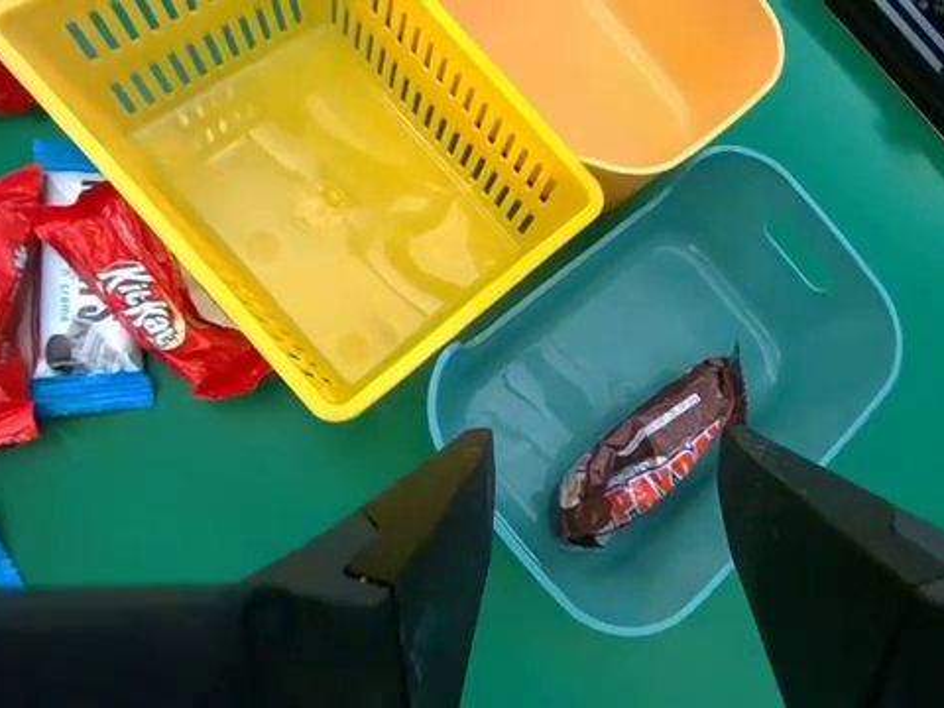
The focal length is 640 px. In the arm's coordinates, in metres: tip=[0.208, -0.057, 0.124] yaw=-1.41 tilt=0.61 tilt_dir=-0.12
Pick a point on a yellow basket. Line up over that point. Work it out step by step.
Yellow basket: at (319, 187)
Going straight down, the gripper lands at: (512, 481)
Gap right in the picture: about -0.076 m
Gap up in the picture: about 0.110 m
Picture right, in the arm's axes = (cos(yaw), sin(yaw)) = (cos(-1.41), sin(-1.41)) = (0.160, -0.987)
Picture up, in the arm's axes = (-sin(yaw), cos(yaw)) = (0.987, 0.160)
Move = gap right * picture right + gap up * picture up = -0.076 * (0.160, -0.987) + 0.110 * (0.987, 0.160) = (0.096, 0.093) m
New position = tip + move = (0.208, -0.057) + (0.096, 0.093) = (0.304, 0.036) m
Distance to move = sqrt(0.096^2 + 0.093^2) = 0.134 m
Already lined up (within 0.02 m)? 0.134 >= 0.02, so no
